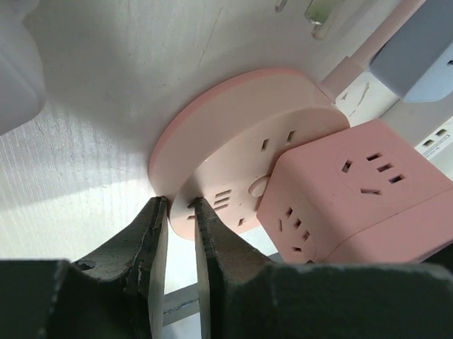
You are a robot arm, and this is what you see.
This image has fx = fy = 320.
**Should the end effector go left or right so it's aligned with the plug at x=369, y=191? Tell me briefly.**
Right, I think.

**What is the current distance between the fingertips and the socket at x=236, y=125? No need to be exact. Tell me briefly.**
The gap is 5 cm.

